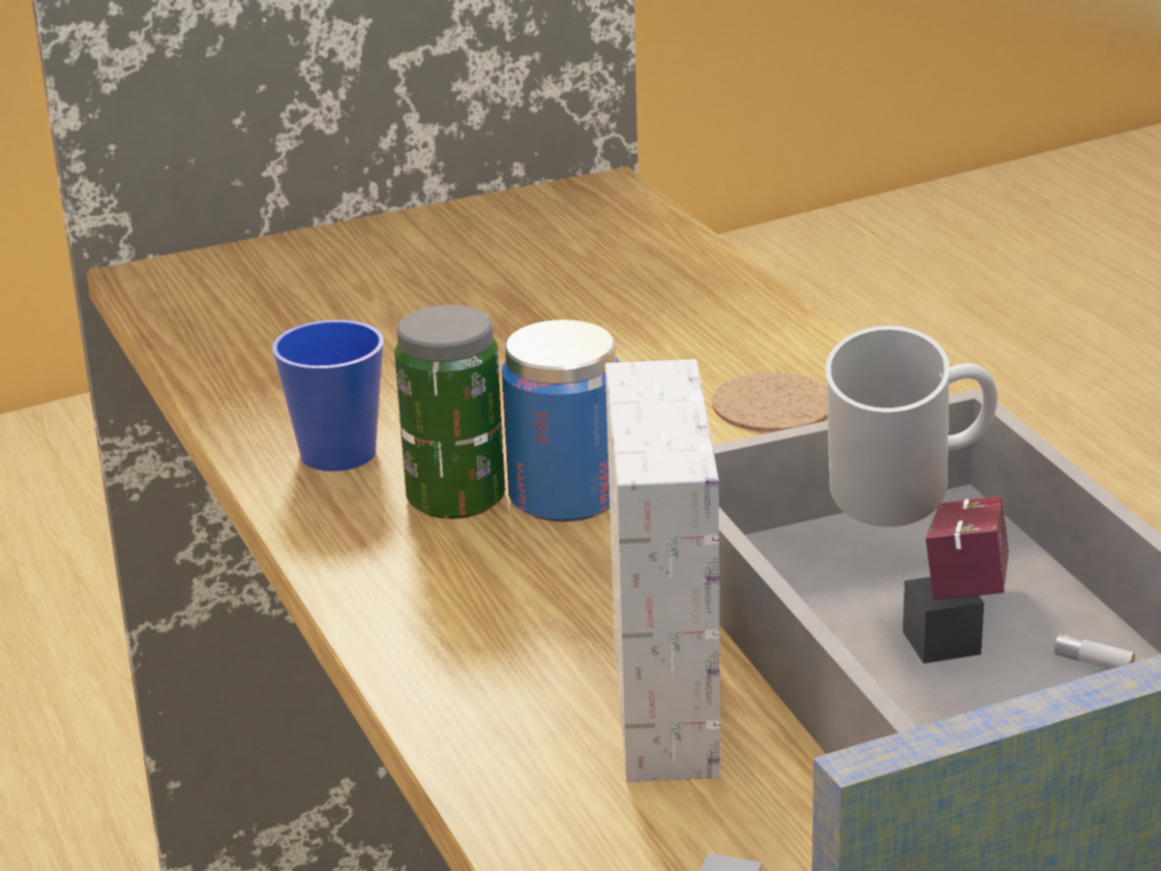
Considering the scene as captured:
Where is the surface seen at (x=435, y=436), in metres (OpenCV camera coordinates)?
(-0.105, 0.001, 1.671)

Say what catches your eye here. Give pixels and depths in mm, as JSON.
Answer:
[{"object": "cup", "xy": [332, 391], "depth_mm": 1737}, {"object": "mug", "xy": [899, 443], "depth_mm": 1515}]

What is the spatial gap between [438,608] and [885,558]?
1.041ft

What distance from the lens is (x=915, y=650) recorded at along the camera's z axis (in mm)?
1524

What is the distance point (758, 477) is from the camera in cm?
165.0

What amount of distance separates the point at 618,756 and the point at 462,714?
111 millimetres

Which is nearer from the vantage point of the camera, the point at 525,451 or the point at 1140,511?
the point at 525,451

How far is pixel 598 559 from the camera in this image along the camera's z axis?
5.411ft

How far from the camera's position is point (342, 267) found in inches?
83.90

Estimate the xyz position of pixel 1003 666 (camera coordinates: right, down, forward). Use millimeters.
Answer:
(276, 151, 1506)

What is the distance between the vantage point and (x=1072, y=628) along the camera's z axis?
154.3 cm

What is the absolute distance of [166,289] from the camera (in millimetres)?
2099

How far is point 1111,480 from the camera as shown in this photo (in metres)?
3.444

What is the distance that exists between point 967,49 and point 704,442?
324.8 centimetres

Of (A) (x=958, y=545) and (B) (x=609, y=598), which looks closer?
(A) (x=958, y=545)

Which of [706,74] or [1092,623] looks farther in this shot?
[706,74]

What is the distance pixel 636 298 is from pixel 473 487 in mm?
409

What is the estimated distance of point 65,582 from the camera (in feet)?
10.773
